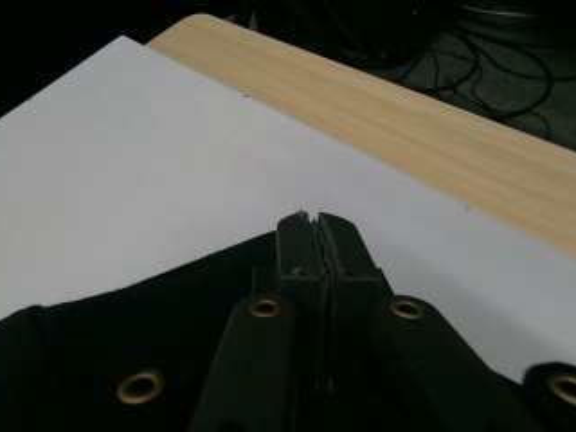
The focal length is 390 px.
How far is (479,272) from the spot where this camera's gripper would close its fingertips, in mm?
150

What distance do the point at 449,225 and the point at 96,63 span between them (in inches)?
15.26

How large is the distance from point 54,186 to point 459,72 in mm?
1365

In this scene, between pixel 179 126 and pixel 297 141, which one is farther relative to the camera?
pixel 179 126

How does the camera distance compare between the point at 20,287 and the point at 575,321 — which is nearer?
the point at 575,321

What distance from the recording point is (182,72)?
1.227ft

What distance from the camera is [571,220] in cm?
25.3

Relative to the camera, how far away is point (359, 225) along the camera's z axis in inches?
9.76

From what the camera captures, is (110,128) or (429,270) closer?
(429,270)

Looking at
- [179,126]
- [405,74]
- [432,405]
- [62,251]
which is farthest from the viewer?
[405,74]

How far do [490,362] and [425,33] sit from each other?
4.787 ft

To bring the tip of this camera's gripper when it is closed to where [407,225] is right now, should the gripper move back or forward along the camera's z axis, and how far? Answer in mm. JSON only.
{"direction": "forward", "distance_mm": 130}

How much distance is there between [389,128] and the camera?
32.1cm

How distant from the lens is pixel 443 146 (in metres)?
0.302

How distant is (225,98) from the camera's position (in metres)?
0.341

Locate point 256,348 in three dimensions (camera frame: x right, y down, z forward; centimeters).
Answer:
(-0.5, 2.1, 6.1)

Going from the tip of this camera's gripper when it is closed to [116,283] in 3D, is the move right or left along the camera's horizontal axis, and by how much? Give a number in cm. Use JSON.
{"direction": "left", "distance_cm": 11.7}

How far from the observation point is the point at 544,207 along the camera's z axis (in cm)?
26.1

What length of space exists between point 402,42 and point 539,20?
513mm

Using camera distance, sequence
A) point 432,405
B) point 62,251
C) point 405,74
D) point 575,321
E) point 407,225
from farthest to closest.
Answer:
point 405,74
point 62,251
point 407,225
point 575,321
point 432,405

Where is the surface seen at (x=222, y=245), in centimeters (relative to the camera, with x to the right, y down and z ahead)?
(-4.3, 1.9, 25.4)

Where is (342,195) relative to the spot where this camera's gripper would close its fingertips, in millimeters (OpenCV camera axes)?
(32, -20, 151)

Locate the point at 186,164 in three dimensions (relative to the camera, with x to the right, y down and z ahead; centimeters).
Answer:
(-7.9, -4.0, 30.2)

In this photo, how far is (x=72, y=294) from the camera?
25.1 centimetres

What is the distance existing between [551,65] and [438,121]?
4.192 feet

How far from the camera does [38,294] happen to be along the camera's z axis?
0.838 feet

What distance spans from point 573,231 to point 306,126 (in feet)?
0.622
